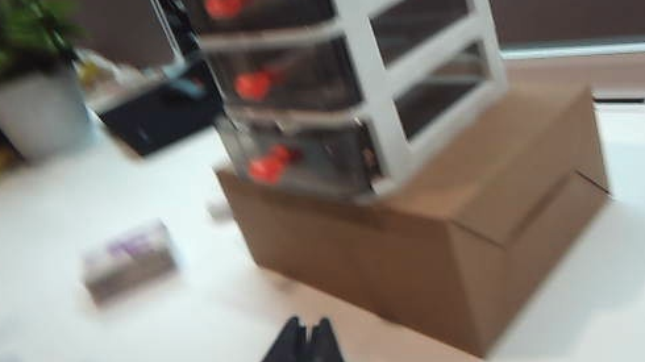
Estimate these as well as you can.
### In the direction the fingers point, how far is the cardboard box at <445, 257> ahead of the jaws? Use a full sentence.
In the pointing direction, the distance still to close between the jaws and the cardboard box at <445, 257> is 17.2 centimetres.

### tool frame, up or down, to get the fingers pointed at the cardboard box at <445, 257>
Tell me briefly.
Move the gripper down.

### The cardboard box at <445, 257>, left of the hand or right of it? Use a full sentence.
The side of the gripper that the cardboard box at <445, 257> is on is the right.

